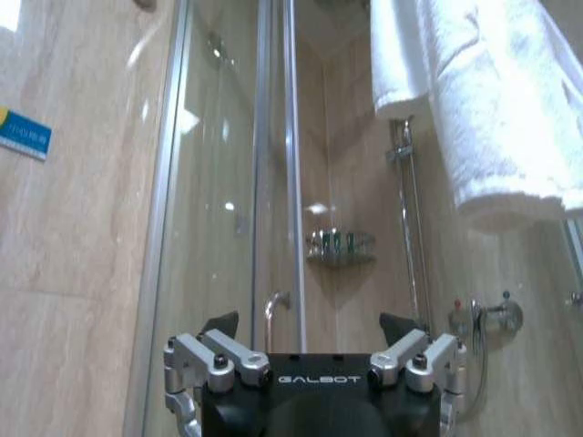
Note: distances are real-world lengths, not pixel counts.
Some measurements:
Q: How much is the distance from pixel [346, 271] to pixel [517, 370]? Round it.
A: 67cm
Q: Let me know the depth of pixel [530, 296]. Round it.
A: 89cm
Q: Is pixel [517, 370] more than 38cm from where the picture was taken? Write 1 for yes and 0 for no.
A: 1
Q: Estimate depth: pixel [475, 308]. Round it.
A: 95cm
